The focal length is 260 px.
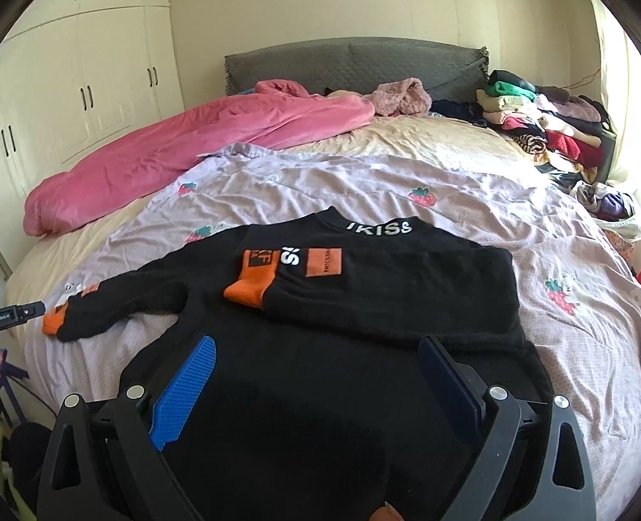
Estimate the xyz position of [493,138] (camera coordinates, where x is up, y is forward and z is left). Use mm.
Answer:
(608, 973, -857)

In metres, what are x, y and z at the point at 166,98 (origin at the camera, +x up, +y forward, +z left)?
(1.725, 1.981, 1.606)

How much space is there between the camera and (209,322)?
10.10 inches

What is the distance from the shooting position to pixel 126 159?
0.76 m

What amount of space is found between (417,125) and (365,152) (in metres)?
0.62

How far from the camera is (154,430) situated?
5.1 cm

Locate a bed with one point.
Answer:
(425, 158)

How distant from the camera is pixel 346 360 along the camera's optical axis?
216 mm

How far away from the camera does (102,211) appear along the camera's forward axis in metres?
0.63

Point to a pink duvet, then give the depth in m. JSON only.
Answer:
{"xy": [192, 141], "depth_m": 0.752}

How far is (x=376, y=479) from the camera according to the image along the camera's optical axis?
0.13 m

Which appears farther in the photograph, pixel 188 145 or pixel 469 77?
pixel 469 77

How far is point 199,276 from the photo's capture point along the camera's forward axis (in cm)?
30.2

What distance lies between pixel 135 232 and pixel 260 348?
432 mm

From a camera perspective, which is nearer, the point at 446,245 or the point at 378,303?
the point at 378,303

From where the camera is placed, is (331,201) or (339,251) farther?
(331,201)

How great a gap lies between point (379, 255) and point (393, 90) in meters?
1.56

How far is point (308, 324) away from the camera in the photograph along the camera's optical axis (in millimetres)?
248

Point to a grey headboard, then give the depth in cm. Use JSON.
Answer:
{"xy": [353, 61], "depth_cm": 155.2}

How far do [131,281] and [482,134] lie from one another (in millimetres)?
1495
